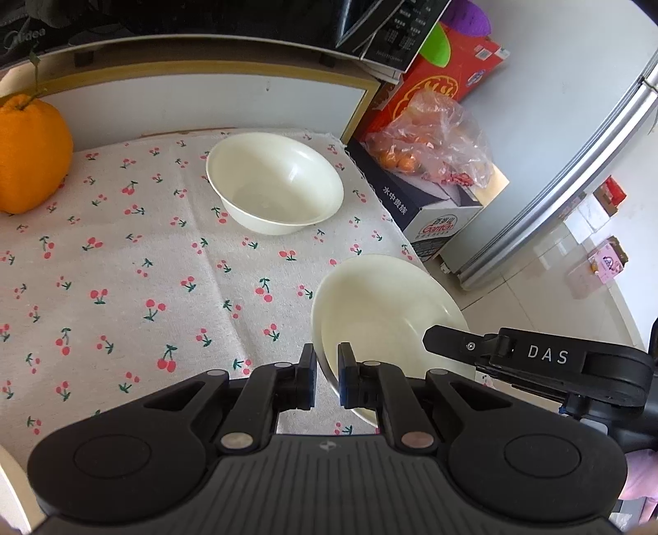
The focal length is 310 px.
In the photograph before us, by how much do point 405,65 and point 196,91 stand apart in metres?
0.246

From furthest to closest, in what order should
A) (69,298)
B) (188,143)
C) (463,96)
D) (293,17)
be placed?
1. (463,96)
2. (188,143)
3. (293,17)
4. (69,298)

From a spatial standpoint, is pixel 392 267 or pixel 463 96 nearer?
pixel 392 267

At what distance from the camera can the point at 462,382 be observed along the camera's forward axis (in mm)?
86

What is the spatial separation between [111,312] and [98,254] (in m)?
0.049

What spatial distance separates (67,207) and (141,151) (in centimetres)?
9.6

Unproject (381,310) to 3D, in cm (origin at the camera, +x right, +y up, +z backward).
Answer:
(3.6, -2.0, -19.7)

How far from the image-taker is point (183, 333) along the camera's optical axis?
181 mm

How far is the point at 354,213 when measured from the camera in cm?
30.6

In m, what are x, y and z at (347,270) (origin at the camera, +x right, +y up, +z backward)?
(0.013, 0.006, -0.182)

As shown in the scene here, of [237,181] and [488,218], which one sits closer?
[237,181]

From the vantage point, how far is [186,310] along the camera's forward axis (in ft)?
0.623

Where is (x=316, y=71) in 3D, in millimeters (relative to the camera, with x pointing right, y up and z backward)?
(-12, 254, -311)

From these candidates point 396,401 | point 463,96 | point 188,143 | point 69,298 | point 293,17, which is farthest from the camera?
point 463,96

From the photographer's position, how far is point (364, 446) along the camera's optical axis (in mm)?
59

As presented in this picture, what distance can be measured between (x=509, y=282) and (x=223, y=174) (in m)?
1.092

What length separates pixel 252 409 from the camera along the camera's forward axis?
7.2cm

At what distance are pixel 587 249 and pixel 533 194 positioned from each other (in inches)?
76.62

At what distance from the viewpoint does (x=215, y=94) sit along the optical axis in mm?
275

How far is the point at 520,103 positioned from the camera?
0.496 metres

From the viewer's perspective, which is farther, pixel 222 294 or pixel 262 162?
pixel 262 162

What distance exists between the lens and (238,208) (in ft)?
0.658

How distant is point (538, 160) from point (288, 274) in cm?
62.1
